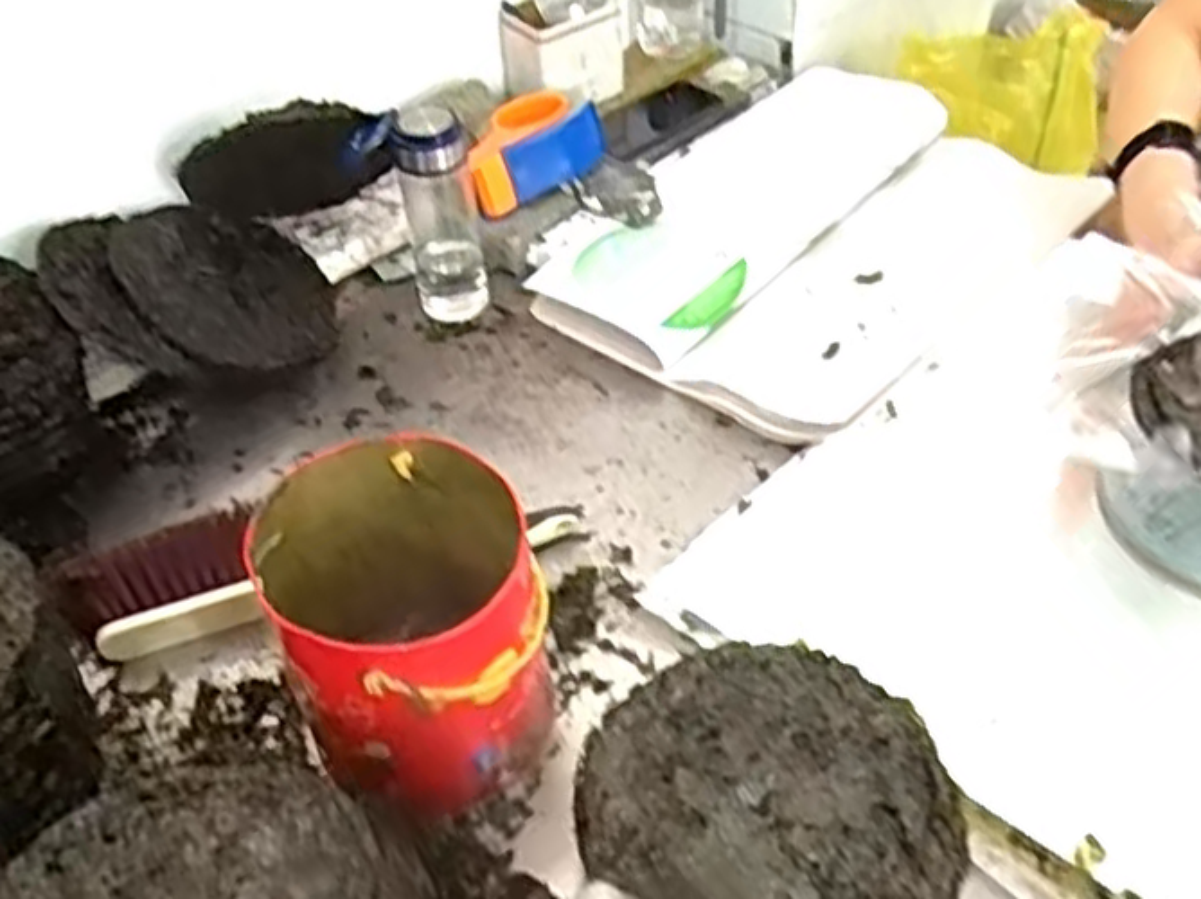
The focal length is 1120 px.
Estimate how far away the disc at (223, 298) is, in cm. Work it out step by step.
Edge pixels: (108, 258), (336, 317)
True span ≈ 21.6 cm
Span in the image = √((336 − 108)² + (317 − 258)²) = 236 px
Distance from the camera = focal length × true span / span in the image = 1120 × 21.6 / 236 = 102.5 cm
